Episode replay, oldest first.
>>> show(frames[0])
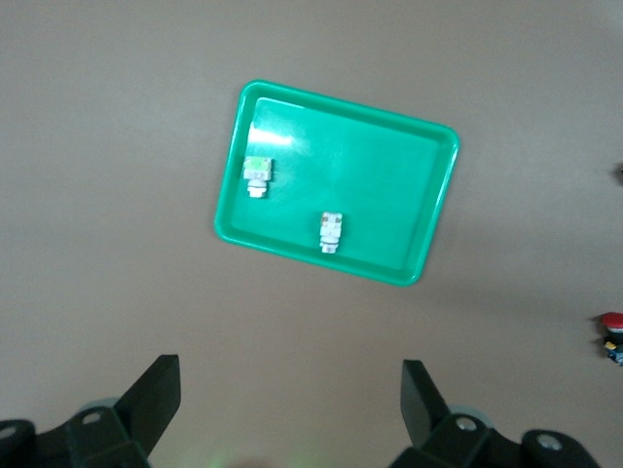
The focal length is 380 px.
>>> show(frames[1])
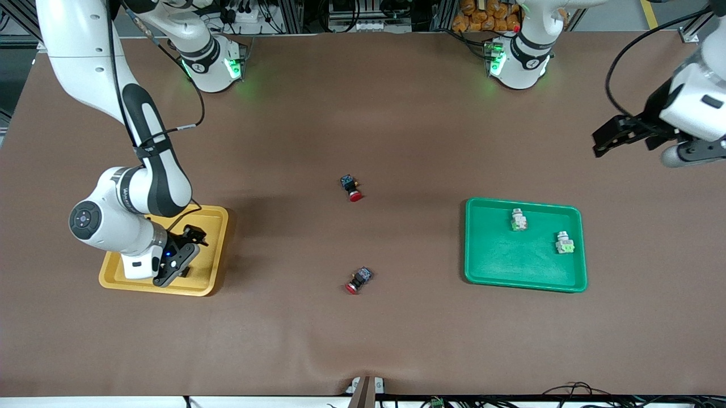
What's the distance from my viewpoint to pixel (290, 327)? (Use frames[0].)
The camera is 64.8 cm from pixel (290, 327).

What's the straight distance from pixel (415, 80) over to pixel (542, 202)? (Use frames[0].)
Around 27.7 cm.

